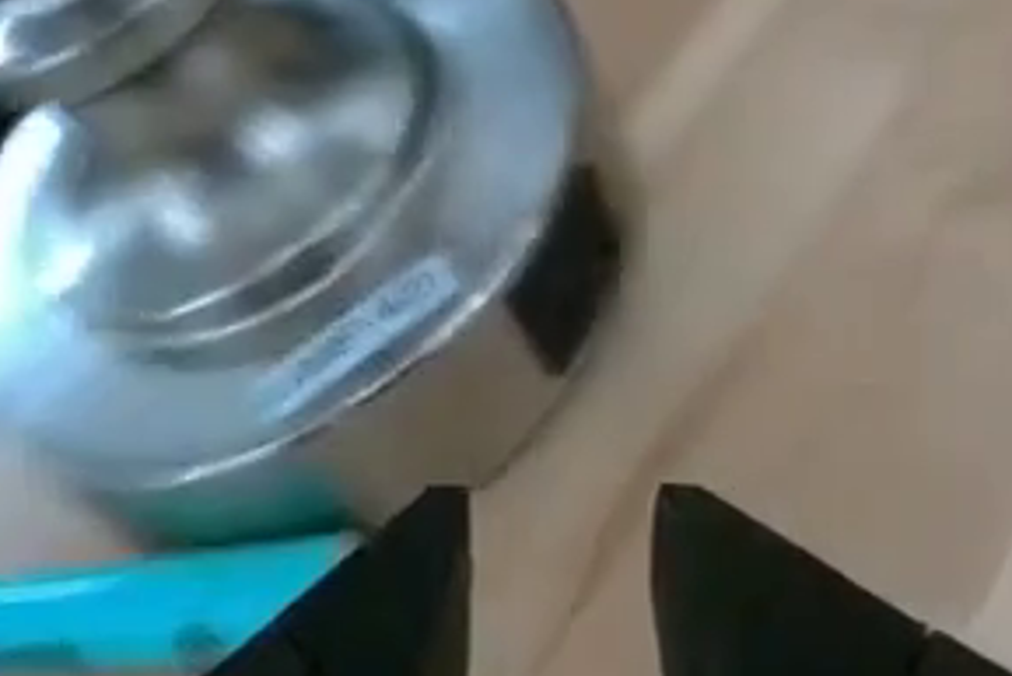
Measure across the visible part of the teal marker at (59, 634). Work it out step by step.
Actual span: about 1.7 cm
Endpoints: (52, 571), (64, 672)
Span in pixels = sqrt((64 - 52)^2 + (672 - 571)^2) = 102 px
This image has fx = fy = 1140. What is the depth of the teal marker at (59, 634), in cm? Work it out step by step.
Distance from the camera = focal length * actual span / span in pixels = 1140 * 1.7 / 102 = 19.0 cm
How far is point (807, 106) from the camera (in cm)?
20.2
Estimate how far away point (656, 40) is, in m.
0.225
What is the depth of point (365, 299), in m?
0.170
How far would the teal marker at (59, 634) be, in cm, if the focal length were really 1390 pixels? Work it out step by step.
Distance from the camera = focal length * actual span / span in pixels = 1390 * 1.7 / 102 = 23.2 cm
